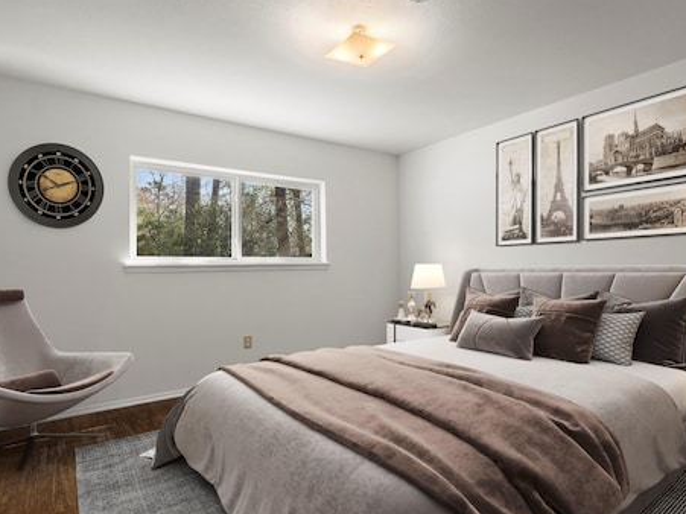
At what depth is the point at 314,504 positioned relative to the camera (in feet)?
4.72

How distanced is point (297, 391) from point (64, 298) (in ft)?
8.20

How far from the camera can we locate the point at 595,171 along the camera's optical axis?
3.41 meters

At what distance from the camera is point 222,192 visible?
14.9ft

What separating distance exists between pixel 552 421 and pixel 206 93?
3373 mm

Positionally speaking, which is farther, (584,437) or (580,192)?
(580,192)

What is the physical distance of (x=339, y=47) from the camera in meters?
2.69

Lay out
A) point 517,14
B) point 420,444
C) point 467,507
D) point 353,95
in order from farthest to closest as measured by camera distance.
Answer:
point 353,95 → point 517,14 → point 420,444 → point 467,507

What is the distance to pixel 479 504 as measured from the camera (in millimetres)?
1242

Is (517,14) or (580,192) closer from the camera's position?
(517,14)

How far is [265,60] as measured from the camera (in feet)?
10.2

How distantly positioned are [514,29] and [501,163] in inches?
65.9

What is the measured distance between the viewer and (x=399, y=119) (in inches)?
166

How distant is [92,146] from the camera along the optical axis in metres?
3.83

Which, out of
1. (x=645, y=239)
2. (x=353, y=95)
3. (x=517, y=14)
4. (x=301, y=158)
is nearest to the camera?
(x=517, y=14)

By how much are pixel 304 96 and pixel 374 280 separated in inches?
90.1

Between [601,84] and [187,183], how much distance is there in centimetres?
356

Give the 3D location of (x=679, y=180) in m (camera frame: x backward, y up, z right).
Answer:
(-2.93, 0.52, 2.26)

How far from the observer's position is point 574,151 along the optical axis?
356cm

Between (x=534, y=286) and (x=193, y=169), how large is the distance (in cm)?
315

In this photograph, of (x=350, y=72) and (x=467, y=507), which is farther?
(x=350, y=72)

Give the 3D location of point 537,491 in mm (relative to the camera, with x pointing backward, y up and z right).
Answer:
(-1364, -730, 605)

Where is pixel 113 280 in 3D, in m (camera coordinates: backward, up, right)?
(-3.89, -0.20, -1.83)
